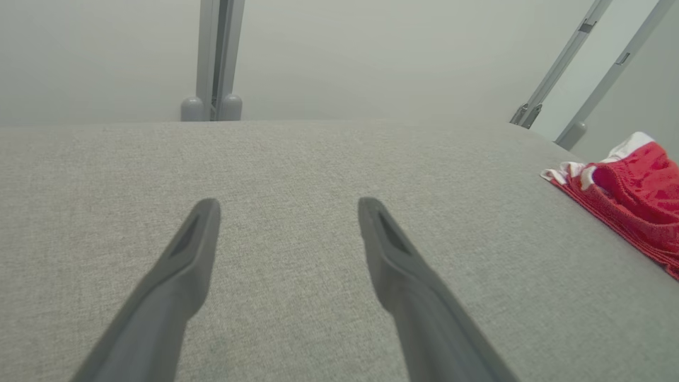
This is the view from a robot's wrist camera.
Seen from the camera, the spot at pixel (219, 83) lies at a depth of sixty-one centimetres.
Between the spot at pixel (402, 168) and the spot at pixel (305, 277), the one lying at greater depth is the spot at pixel (402, 168).
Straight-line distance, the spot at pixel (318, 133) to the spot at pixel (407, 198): twelve centimetres.
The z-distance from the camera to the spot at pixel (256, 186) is twenty-five centimetres.
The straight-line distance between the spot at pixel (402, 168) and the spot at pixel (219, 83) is forty-three centimetres.
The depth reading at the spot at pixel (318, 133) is thirty-five centimetres.
